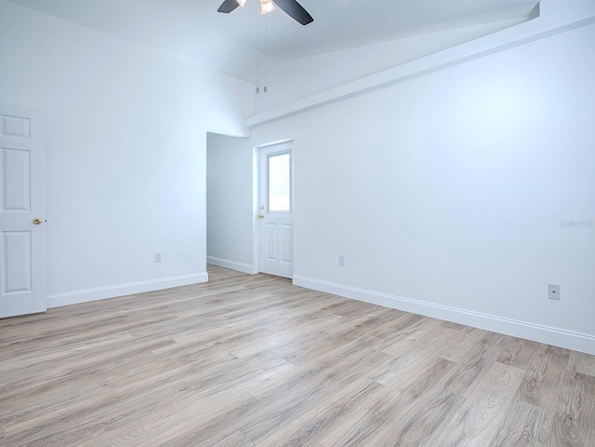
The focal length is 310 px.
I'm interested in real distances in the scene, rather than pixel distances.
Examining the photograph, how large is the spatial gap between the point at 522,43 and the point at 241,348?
3.30 metres

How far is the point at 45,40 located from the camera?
3178mm

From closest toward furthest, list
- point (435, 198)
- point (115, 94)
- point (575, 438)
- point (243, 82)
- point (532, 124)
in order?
point (575, 438) → point (532, 124) → point (435, 198) → point (115, 94) → point (243, 82)

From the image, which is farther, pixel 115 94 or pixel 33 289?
pixel 115 94

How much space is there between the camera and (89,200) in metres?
3.49

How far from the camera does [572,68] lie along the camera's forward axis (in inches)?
90.8

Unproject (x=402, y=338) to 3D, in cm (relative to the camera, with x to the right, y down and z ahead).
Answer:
(85, 94, 250)

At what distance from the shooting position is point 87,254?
3.49m

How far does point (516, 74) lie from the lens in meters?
2.54

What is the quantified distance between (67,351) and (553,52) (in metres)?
4.32

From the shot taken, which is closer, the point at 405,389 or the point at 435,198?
the point at 405,389

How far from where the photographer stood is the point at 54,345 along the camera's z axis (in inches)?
91.9

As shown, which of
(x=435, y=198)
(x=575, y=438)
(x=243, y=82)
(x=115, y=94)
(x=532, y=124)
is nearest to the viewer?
(x=575, y=438)

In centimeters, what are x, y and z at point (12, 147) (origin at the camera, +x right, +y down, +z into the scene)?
(-274, -73, 294)

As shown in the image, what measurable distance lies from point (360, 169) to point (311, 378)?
245 cm

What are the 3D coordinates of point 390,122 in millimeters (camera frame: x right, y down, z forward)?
(1018, -1100, 3330)

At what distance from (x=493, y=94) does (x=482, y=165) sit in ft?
2.00

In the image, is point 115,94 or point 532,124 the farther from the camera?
point 115,94

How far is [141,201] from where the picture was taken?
389 centimetres

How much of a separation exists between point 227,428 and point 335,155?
3.15 metres

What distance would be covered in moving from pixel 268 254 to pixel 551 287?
142 inches

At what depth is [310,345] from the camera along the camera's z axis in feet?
7.72

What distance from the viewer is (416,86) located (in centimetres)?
312
